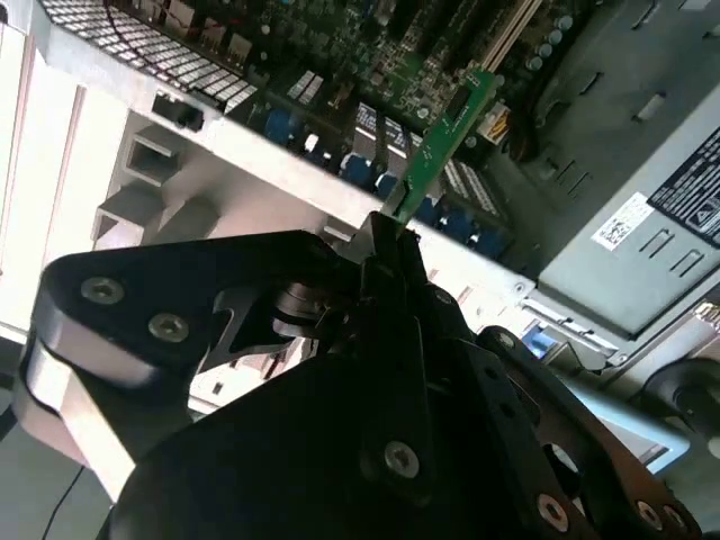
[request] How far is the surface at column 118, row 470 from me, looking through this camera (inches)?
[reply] approximately 2.6 inches
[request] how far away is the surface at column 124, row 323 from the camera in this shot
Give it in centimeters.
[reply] approximately 7.1 centimeters
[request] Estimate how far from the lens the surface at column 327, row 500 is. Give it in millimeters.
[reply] approximately 62 millimeters
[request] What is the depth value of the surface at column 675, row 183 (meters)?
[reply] approximately 0.185 meters
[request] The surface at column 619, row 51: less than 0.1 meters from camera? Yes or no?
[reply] no
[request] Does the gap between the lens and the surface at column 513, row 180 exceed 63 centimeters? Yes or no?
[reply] no
